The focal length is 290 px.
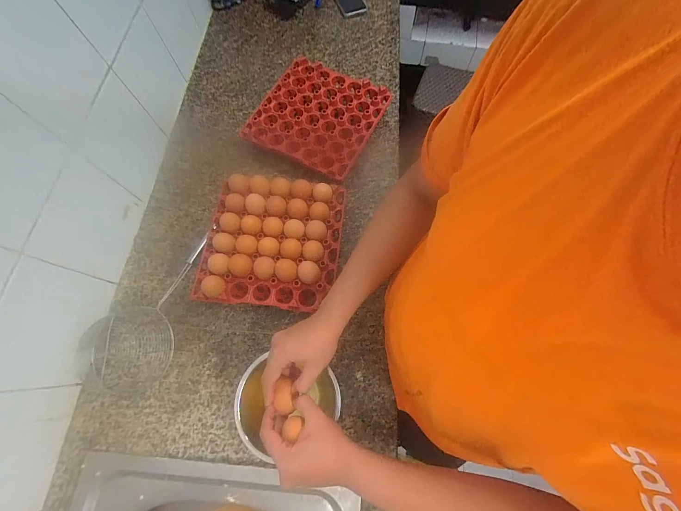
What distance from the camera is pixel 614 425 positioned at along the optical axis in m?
0.165

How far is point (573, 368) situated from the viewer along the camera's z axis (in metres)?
0.181

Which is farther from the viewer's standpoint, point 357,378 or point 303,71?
point 303,71

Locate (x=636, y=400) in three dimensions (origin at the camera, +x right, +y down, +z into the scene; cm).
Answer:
(16.0, 7.8, 15.5)

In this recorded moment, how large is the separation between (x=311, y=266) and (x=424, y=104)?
908 mm

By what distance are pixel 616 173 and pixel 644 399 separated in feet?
0.397

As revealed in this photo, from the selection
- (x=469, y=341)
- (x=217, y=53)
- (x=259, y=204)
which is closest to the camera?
(x=469, y=341)

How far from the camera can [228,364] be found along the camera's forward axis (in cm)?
57.2

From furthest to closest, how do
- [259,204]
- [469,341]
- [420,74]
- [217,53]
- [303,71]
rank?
[420,74], [217,53], [303,71], [259,204], [469,341]

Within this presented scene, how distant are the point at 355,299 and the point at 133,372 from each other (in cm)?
48.5

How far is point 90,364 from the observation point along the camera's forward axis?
0.565 meters

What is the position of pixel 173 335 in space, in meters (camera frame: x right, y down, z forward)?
(-0.345, 0.165, 0.590)

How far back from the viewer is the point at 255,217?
60.1 centimetres

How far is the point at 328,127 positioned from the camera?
693 mm

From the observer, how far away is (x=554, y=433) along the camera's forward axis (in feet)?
0.658

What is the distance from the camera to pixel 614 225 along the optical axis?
15.4 centimetres

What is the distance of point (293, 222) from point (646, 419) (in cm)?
54.9

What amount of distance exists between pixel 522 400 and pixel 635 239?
139 mm

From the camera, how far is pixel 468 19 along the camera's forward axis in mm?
1153

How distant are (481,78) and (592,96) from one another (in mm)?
107

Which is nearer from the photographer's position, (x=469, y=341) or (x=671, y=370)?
(x=671, y=370)

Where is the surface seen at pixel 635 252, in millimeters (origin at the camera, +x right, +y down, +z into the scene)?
(153, -2, 148)

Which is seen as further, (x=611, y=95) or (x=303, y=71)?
(x=303, y=71)
